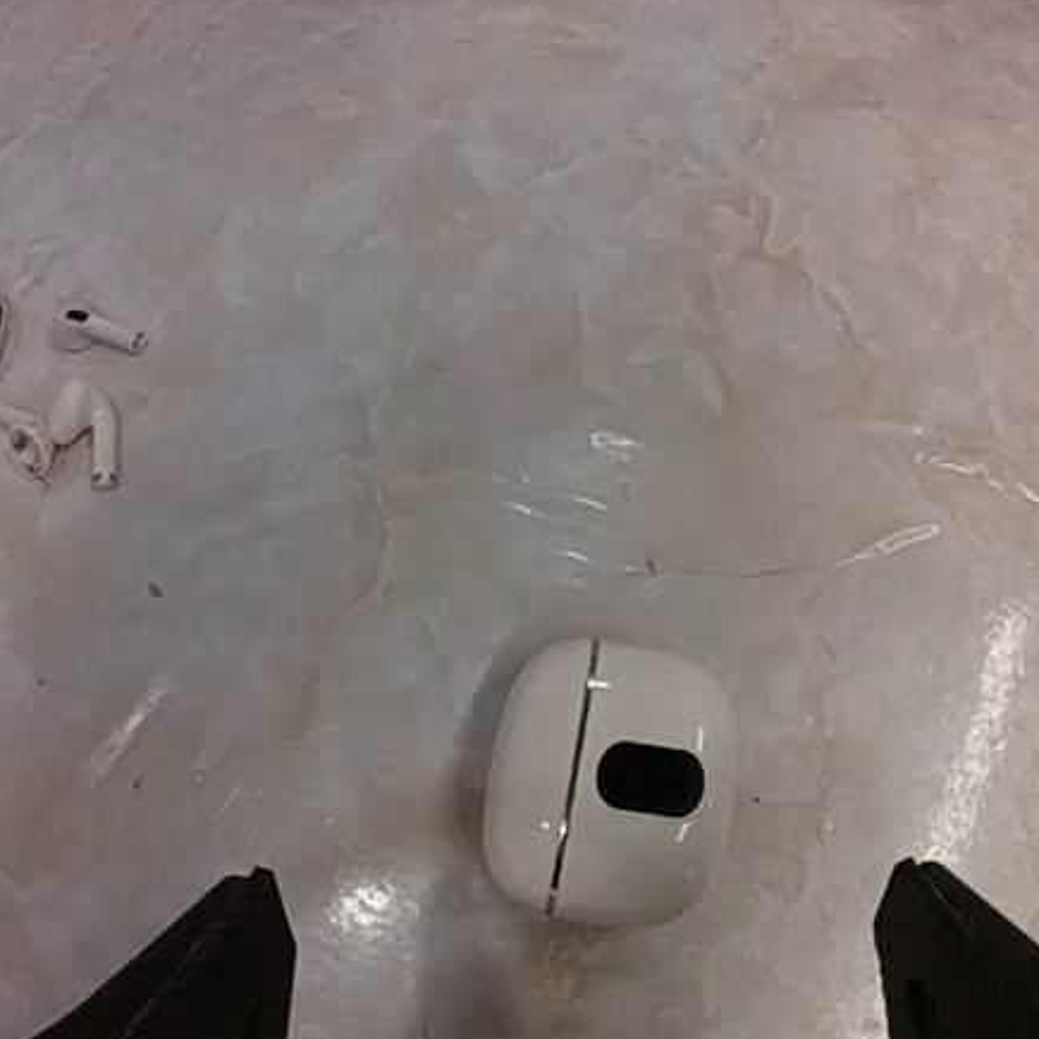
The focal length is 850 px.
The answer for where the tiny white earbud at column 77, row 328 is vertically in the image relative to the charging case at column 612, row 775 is up.
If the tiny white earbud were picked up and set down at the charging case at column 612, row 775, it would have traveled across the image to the right.
